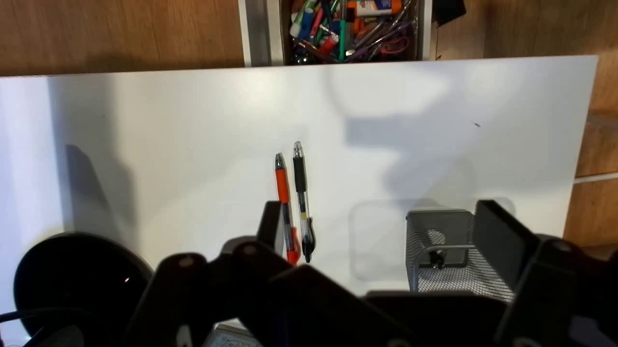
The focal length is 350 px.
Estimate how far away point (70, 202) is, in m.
0.432
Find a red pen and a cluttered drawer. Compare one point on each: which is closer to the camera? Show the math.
Red pen: pixel (292, 247), depth ~ 41.1 cm
Cluttered drawer: pixel (385, 33), depth ~ 65.7 cm
Comparison: 41.1 < 65.7
Answer: red pen
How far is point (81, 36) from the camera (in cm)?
104.5
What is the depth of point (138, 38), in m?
1.039
